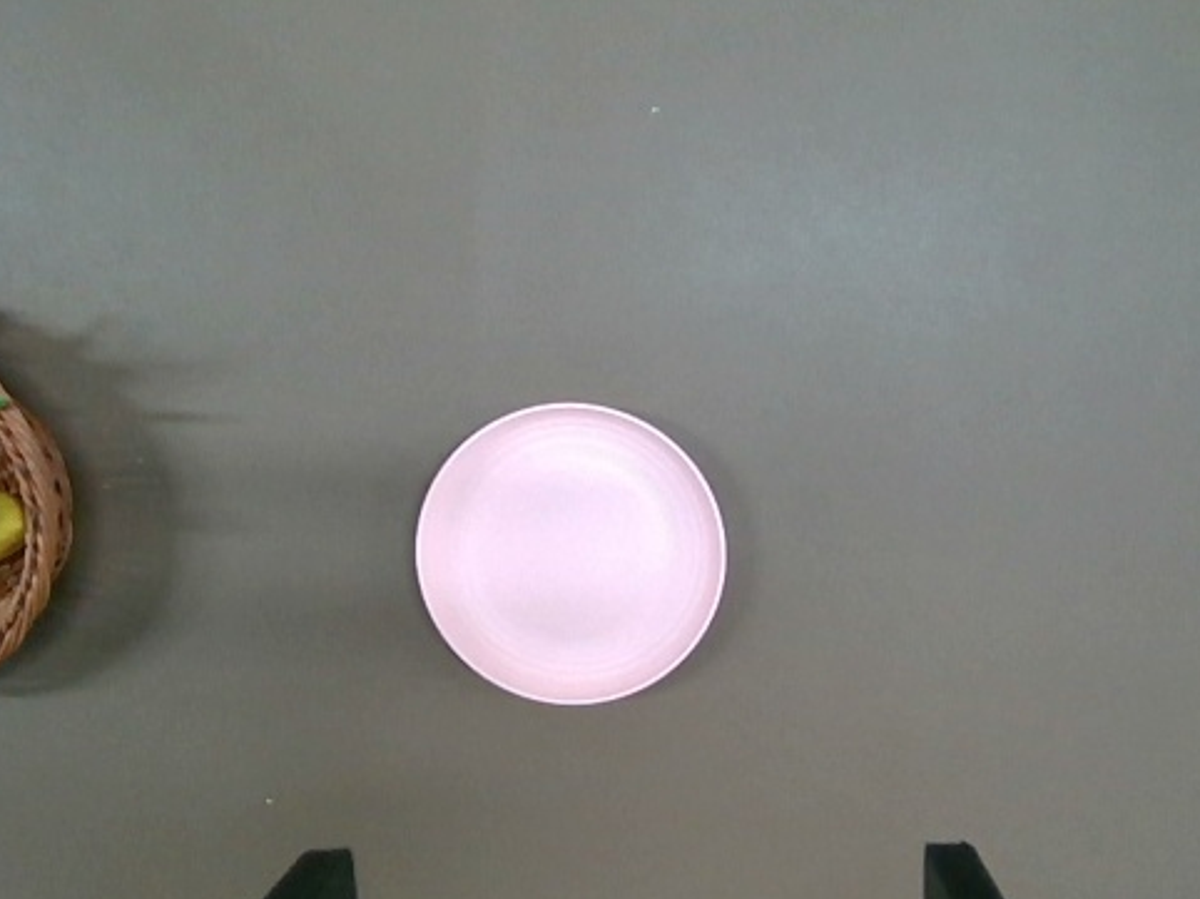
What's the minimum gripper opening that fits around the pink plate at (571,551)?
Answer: 19.9 cm
